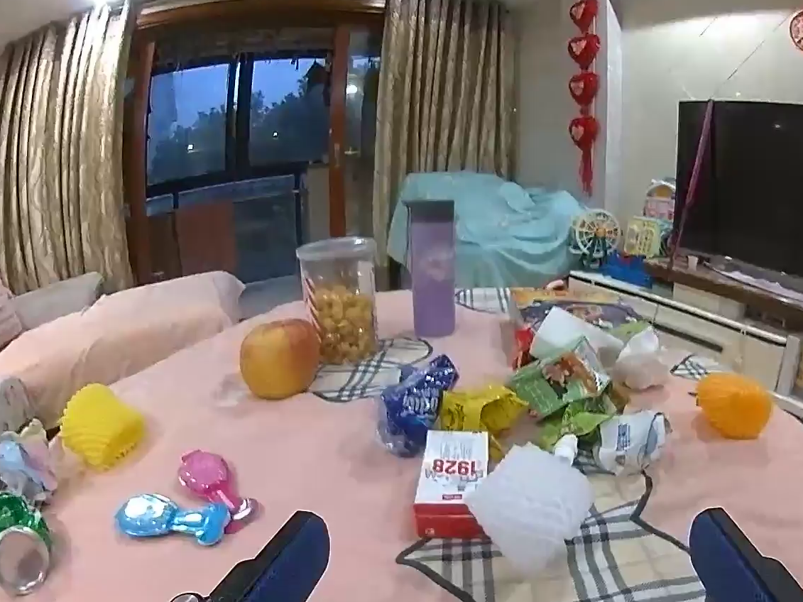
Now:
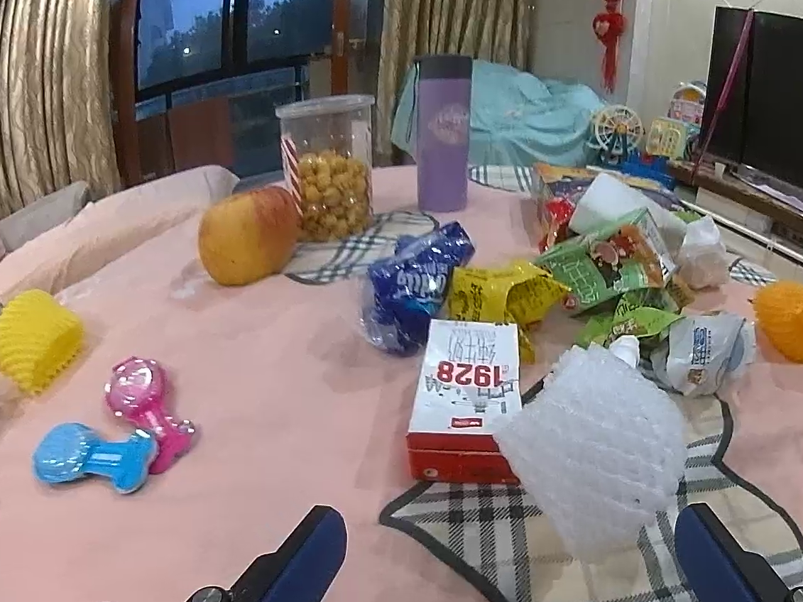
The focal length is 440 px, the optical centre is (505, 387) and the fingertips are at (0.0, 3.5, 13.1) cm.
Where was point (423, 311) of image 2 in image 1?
[422, 424]
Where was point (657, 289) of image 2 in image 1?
[598, 397]
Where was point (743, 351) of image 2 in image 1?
[657, 438]
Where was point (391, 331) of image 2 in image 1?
[400, 439]
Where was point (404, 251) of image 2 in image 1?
[406, 380]
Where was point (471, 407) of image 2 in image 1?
[455, 488]
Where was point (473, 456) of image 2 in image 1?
[457, 518]
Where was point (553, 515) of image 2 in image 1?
[507, 553]
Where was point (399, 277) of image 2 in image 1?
[404, 400]
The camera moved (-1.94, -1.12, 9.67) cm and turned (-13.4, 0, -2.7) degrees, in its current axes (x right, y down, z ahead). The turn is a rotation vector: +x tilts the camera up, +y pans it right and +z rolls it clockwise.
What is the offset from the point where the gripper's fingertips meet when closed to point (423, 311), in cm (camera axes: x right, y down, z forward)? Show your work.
Match in image 1: (422, 424)
Lens distortion: small
With the camera's turn undone = (422, 424) rotated by (13.4, 0, 2.7) degrees = (422, 317)
Shift in y = 317 - 311 = 6 px, too small to triangulate
Depth ≈ 24.2 cm
Right of the camera ≈ -4.6 cm
Down from the camera ≈ -4.3 cm
Offset = (right, down, depth) - fingertips = (-4.6, -4.3, 24.2) - (0.0, 3.5, 13.1) = (-4.6, -7.8, 11.1) cm
Between the fingers? no
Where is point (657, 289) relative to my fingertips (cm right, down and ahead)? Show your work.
Match in image 1: (598, 397)
Lens distortion: too large to triangulate
Depth ≈ 26.2 cm
Right of the camera ≈ 9.6 cm
Down from the camera ≈ -6.3 cm
Offset = (right, down, depth) - fingertips = (9.6, -6.3, 26.2) - (0.0, 3.5, 13.1) = (9.6, -9.8, 13.1) cm
Between the fingers? no
